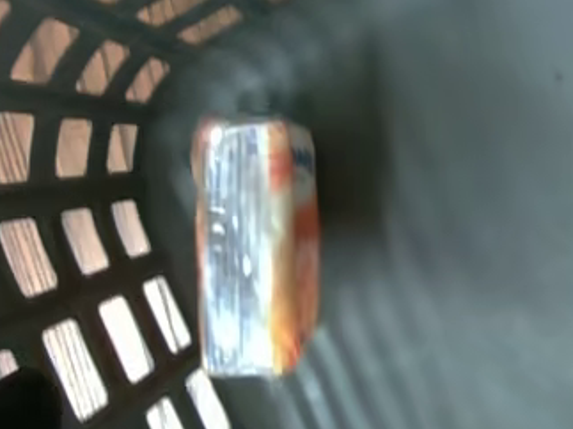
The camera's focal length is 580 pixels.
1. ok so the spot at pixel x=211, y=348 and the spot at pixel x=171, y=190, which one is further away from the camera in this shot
the spot at pixel x=171, y=190
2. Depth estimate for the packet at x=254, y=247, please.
about 16.0cm
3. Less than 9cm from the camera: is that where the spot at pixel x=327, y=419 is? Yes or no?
no
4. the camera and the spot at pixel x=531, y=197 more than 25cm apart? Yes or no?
no
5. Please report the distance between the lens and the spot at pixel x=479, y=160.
about 19.3cm
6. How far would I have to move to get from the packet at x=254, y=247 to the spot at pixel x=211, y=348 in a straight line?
about 3.2cm
